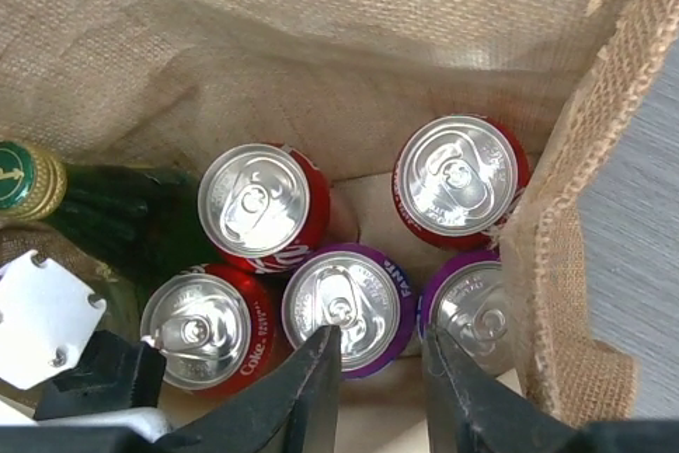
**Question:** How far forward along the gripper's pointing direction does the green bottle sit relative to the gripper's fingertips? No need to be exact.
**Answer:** around 66 millimeters

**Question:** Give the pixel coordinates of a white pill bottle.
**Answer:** There isn't a white pill bottle in this view.

